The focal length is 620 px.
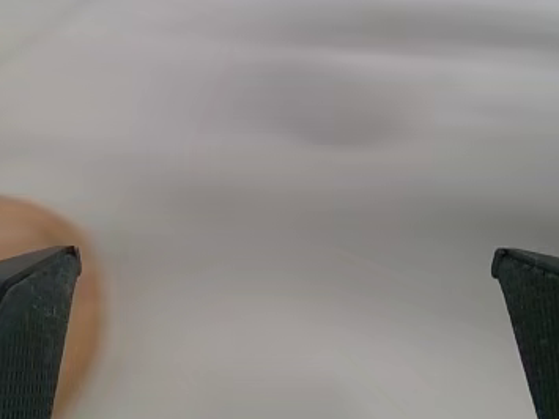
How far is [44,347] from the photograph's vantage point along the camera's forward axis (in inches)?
3.25

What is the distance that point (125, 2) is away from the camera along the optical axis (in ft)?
1.445

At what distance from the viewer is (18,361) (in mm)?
73

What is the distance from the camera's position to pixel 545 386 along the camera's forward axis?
0.288 ft

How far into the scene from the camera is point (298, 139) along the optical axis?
304 millimetres

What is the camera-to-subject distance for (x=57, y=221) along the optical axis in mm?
228

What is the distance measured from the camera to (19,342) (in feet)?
0.242
